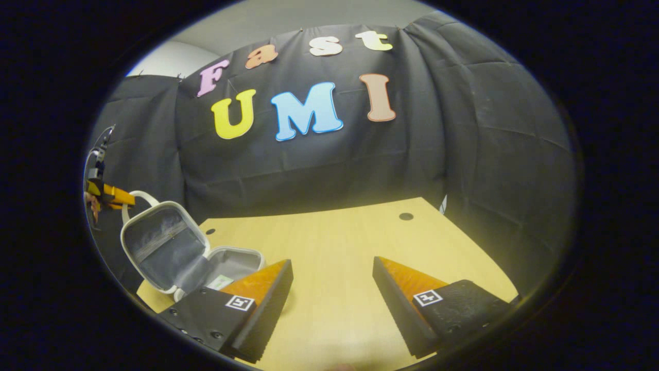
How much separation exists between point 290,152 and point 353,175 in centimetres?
34.8

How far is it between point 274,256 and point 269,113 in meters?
0.768

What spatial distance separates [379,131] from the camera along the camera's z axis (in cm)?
74.7

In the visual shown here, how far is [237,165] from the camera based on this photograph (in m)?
0.801

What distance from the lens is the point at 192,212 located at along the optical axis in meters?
0.851

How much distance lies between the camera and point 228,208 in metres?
0.858

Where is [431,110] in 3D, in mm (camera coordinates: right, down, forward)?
(546, -493, 665)

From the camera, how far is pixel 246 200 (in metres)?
0.856

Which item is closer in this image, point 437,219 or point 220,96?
point 437,219

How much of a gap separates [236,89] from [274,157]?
0.572 meters

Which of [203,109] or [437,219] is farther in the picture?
[203,109]

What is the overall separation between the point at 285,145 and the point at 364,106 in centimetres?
46.0

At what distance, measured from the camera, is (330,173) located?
2.678ft

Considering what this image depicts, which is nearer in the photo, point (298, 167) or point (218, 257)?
point (218, 257)

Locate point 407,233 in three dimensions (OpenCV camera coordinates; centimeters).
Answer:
(24.6, 15.4, 46.6)

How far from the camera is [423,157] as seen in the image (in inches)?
29.72

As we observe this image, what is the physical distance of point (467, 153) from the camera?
56.4 cm
